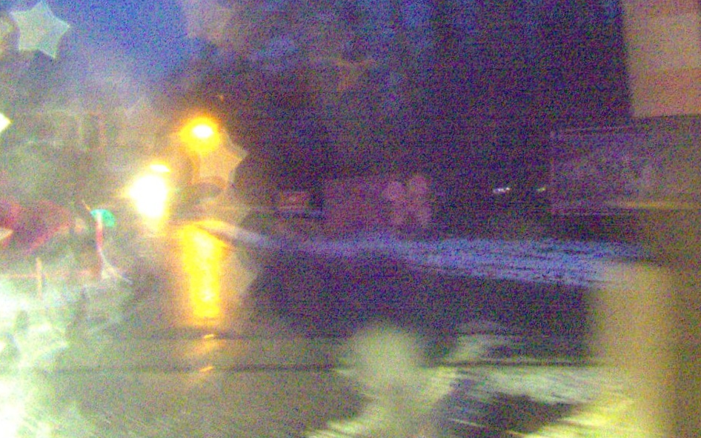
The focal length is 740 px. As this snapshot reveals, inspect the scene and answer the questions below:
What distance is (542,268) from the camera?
583 inches

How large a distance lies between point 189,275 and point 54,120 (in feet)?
225

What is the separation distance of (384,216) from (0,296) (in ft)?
42.4

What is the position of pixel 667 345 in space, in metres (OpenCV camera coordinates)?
(6.96, 2.72, 17.48)

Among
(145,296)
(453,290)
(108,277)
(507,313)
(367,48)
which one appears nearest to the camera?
(507,313)

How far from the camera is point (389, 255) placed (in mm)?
17774

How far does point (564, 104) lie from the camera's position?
2358 cm

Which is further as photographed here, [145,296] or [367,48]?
[367,48]

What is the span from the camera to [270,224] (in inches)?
1006

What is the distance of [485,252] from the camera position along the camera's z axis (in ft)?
56.3

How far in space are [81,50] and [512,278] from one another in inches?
331

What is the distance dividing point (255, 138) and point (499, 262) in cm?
4082

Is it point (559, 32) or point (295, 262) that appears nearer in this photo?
point (295, 262)

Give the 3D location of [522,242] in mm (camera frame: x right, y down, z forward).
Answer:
(4218, 561, 19111)

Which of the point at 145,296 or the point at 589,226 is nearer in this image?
the point at 145,296

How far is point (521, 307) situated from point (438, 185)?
1096 centimetres

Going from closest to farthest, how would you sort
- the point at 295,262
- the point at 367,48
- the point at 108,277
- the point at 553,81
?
the point at 108,277 < the point at 295,262 < the point at 553,81 < the point at 367,48

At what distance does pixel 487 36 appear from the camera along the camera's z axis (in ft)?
109

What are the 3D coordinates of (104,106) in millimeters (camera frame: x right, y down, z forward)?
(-4049, -1792, 11745)

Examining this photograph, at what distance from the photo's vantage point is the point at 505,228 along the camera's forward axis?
2050 cm

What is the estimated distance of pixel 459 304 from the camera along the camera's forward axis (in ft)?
35.0

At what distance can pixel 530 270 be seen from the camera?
14.5 metres

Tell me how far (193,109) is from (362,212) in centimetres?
3613
